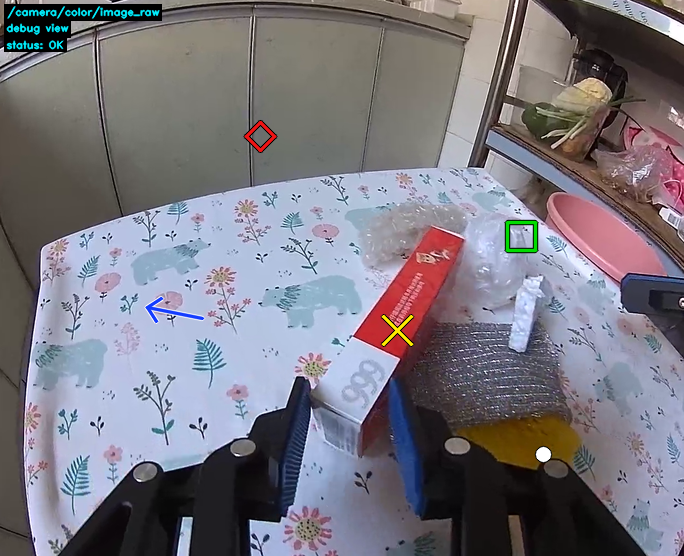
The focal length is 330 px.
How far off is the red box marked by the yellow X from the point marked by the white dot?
Around 10.4 cm

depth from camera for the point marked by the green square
Around 21.5 cm

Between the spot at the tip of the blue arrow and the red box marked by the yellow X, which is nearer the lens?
The red box marked by the yellow X

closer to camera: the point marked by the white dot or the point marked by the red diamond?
The point marked by the white dot

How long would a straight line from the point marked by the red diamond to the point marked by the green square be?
Around 82.8 cm

